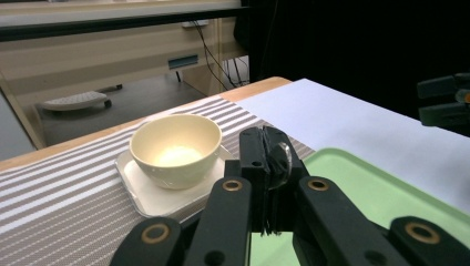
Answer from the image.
I need the actual distance from the bowl near 175,142 to the green tray near 387,200, not the on-screen one. Give it in inches. 12.1
Camera-to-green tray range in inches? 12.6
Is the breadth of the bowl smaller than 2 inches? Reply YES or NO. NO.
